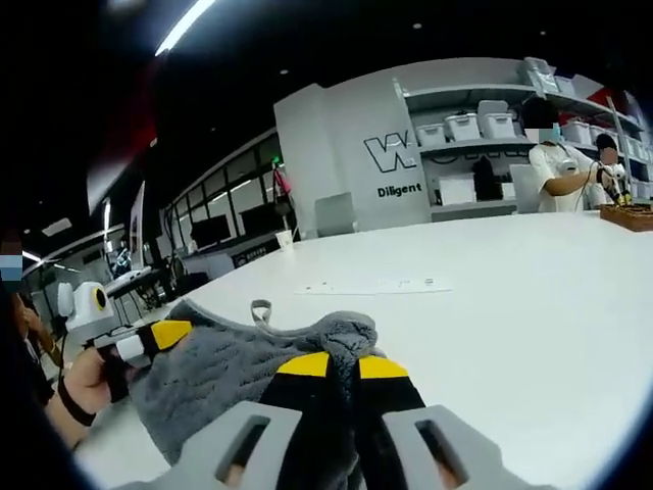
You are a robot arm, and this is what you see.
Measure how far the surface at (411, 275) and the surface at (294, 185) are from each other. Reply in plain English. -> Roughly 8.3 ft.
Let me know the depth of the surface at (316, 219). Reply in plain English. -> Close to 8.3 ft.
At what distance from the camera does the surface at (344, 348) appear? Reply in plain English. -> Around 0.3 ft.
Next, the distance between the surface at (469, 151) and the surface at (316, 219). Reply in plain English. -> They're about 6.3 ft apart.
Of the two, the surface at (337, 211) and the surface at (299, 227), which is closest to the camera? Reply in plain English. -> It looks like the surface at (337, 211) is nearer.
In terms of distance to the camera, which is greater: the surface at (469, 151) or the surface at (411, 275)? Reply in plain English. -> My answer is the surface at (469, 151).
